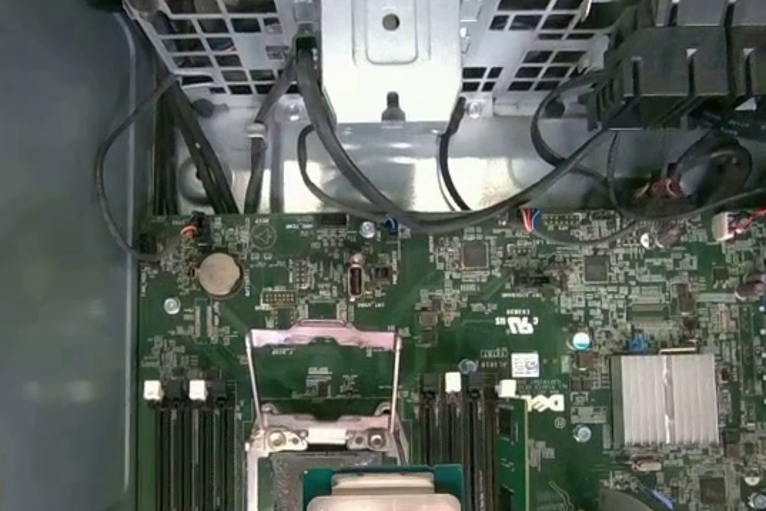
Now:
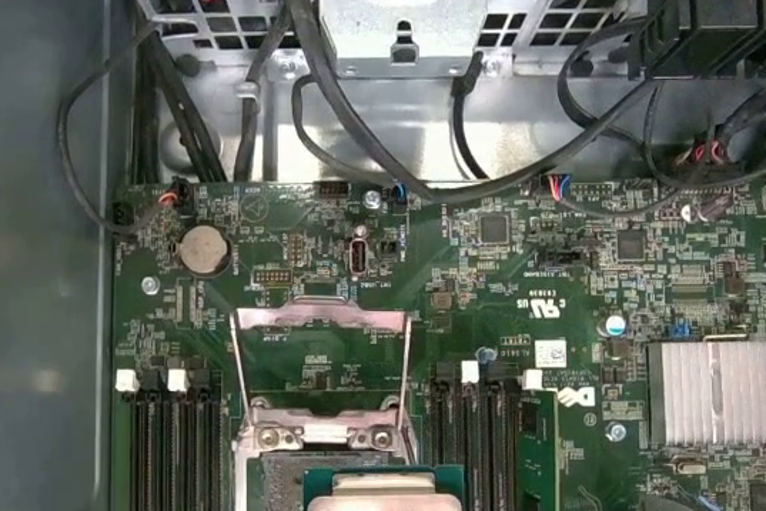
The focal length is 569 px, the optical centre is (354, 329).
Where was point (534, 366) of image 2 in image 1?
[510, 376]
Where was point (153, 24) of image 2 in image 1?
[174, 76]
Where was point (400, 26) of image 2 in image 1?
[389, 95]
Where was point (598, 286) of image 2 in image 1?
[567, 305]
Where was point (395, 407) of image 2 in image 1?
[388, 412]
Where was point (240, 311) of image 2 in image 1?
[254, 332]
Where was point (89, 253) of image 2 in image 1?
[118, 277]
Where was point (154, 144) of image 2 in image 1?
[173, 179]
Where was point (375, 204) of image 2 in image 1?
[371, 233]
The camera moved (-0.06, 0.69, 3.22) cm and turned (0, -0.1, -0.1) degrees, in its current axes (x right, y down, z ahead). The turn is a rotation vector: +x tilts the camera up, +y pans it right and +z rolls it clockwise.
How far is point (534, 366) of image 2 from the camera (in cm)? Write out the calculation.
In image 1: (510, 376)
Lens distortion: small
Corrected for the turn = (510, 376) rotated by (0, 0.1, 0.1) degrees = (511, 376)
Shift in x = 511 − 534 = -23 px
Pixels from centre = 511 − 354 = 157 px
Depth = (focal length × move right − pixels from centre × move ahead) ÷ shift = (569 × (-0.06) − 157 × 3.22) ÷ (-23) = (-34.14 − 505.54) ÷ (-23) = -539.68 ÷ (-23) = 23.5 cm
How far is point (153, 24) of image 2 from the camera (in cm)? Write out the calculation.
In image 1: (174, 76)
Lens distortion: small
Corrected for the turn = (174, 76) rotated by (0, 0.1, 0.1) degrees = (176, 76)
Shift in y = 76 − 24 = 52 px
Pixels from centre = 76 − 329 = -253 px
Depth = (focal length × move down − pixels from centre × move ahead) ÷ shift = (569 × 0.69 − (-253) × 3.22) ÷ 52 = (392.61 − (-814.66)) ÷ 52 = 1207.27 ÷ 52 = 23.2 cm
